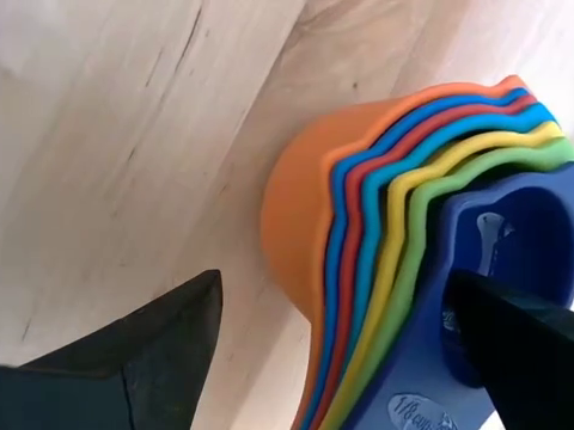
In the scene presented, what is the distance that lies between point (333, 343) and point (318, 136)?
0.198 ft

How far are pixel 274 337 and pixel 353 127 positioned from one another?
86 millimetres

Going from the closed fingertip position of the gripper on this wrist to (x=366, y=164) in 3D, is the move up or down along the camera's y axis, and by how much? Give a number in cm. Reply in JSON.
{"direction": "up", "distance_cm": 3.0}

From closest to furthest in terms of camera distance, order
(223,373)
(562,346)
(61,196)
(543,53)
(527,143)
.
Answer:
(562,346), (527,143), (61,196), (223,373), (543,53)

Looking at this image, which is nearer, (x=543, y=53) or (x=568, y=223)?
(x=568, y=223)

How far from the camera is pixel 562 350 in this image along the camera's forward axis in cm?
6.5

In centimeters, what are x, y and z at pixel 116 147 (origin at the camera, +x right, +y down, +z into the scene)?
(-4.8, -1.9, 11.3)

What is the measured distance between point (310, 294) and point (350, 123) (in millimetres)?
48

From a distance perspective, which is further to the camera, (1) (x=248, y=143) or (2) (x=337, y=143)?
(1) (x=248, y=143)

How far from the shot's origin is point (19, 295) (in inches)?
4.33

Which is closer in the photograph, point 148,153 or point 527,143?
point 527,143

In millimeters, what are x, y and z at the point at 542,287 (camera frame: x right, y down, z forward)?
(67, 19, 99)

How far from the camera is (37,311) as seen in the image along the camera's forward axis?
113 millimetres

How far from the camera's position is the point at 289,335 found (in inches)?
5.90

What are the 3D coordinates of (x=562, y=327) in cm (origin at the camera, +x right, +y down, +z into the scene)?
(5.1, 2.1, 6.8)

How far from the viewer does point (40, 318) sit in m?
0.113

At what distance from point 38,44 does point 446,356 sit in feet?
0.407

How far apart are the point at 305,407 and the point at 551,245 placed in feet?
0.240

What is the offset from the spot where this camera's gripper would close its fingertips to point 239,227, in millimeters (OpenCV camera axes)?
(-31, -15, 24)

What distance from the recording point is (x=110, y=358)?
0.061 metres

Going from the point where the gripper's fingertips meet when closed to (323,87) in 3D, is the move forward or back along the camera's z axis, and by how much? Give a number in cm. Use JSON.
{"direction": "forward", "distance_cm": 2.7}

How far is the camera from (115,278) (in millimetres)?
119

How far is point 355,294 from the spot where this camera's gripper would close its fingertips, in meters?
0.028

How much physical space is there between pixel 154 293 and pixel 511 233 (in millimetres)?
106

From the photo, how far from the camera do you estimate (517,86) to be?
9.6 cm

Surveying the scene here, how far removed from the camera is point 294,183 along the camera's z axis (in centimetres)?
11.1

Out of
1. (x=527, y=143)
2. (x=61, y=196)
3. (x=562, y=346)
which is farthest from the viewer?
(x=61, y=196)
